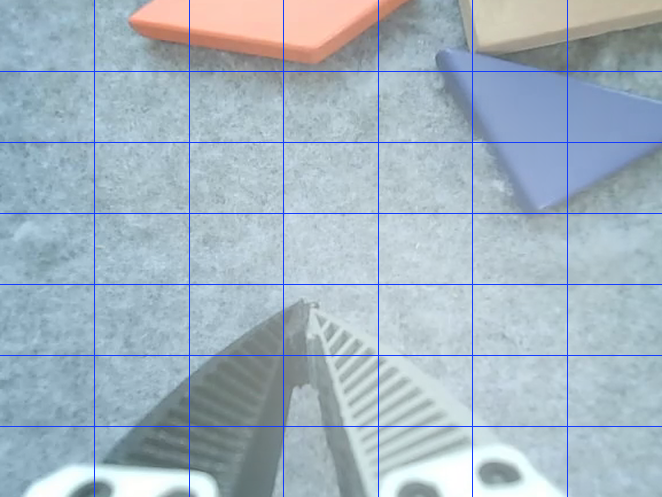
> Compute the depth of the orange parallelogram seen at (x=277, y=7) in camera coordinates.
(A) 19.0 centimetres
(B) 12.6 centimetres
B
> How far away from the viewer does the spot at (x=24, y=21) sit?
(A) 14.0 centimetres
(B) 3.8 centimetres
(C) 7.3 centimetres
A
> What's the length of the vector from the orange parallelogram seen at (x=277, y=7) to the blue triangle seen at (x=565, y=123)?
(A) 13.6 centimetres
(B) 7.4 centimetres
B
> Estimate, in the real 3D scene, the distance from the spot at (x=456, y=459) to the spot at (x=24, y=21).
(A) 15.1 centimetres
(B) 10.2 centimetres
A
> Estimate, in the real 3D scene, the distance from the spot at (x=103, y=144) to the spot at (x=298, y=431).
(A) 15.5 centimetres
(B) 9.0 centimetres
B
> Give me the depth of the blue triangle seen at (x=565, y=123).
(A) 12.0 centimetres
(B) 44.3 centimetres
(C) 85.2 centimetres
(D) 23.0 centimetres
A
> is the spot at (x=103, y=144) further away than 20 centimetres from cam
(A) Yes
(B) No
B
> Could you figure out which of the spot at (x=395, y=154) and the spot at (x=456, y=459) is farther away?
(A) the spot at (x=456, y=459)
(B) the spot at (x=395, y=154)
B
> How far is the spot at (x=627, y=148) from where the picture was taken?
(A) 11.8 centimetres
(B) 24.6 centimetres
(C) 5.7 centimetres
A
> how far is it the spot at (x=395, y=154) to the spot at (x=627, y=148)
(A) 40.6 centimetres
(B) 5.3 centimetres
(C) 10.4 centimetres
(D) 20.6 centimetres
B
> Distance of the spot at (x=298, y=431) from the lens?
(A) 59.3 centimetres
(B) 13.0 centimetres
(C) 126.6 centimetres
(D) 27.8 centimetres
B
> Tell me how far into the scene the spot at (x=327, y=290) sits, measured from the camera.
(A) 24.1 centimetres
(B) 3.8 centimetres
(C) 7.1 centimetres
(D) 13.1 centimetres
D
